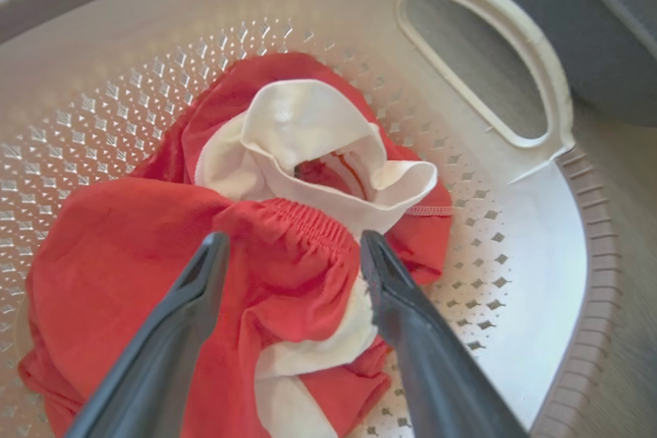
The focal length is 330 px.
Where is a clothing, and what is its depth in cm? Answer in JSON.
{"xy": [132, 264], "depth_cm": 14.4}
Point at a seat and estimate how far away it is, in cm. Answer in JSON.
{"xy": [653, 33], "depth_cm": 24.8}
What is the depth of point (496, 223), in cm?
18.0
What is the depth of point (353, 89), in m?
0.200
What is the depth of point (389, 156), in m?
0.192
